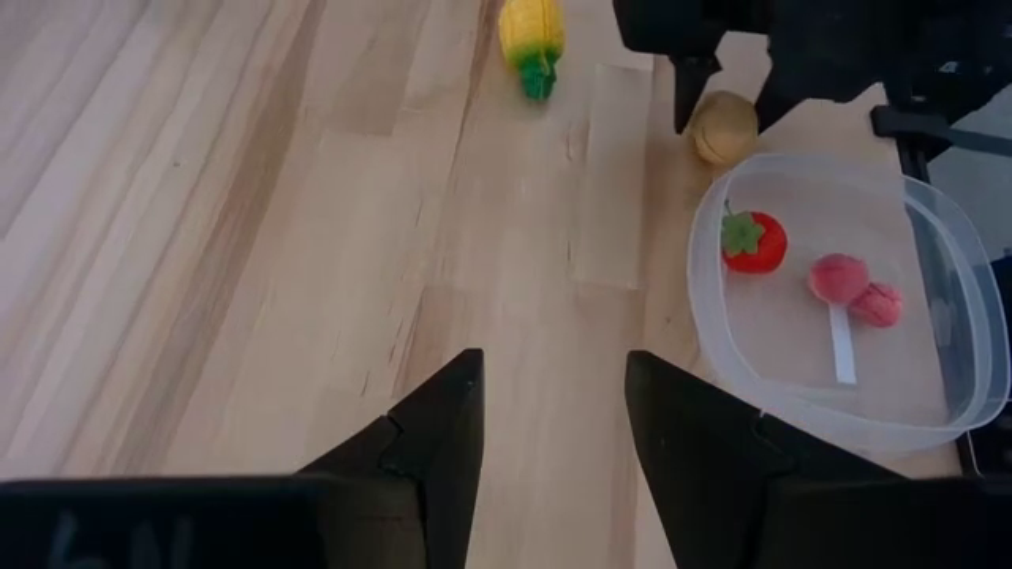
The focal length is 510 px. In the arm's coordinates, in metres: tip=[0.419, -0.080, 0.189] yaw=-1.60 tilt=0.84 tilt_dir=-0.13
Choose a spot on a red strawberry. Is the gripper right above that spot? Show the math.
Red strawberry: at (755, 242)
Spot straight below the gripper: (492, 487)
Error right in the picture ≈ 0.157 m
Error up in the picture ≈ 0.138 m
Picture right, in the arm's axes = (cos(yaw), sin(yaw)) = (cos(-1.60), sin(-1.60)) = (-0.029, -1.000)
Picture up, in the arm's axes = (-sin(yaw), cos(yaw)) = (1.000, -0.029)
Move = error right × picture right + error up × picture up = 0.157 × (-0.029, -1.000) + 0.138 × (1.000, -0.029) = (0.133, -0.161) m
New position = tip + move = (0.419, -0.080) + (0.133, -0.161) = (0.552, -0.241) m
Distance to move = √(0.133² + (-0.161)²) = 0.209 m
Lined up (within 0.02 m)? 0.209 ≥ 0.02, so no
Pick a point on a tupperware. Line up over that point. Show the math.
Tupperware: at (933, 413)
Spot straight below the gripper: (492, 487)
Error right in the picture ≈ 0.276 m
Error up in the picture ≈ 0.044 m
Picture right, in the arm's axes = (cos(yaw), sin(yaw)) = (cos(-1.60), sin(-1.60)) = (-0.029, -1.000)
Picture up, in the arm's axes = (-sin(yaw), cos(yaw)) = (1.000, -0.029)
Move = error right × picture right + error up × picture up = 0.276 × (-0.029, -1.000) + 0.044 × (1.000, -0.029) = (0.036, -0.277) m
New position = tip + move = (0.419, -0.080) + (0.036, -0.277) = (0.455, -0.357) m
Distance to move = √(0.036² + (-0.277)²) = 0.279 m
Lined up to begin with (within 0.02 m)? 0.279 ≥ 0.02, so no
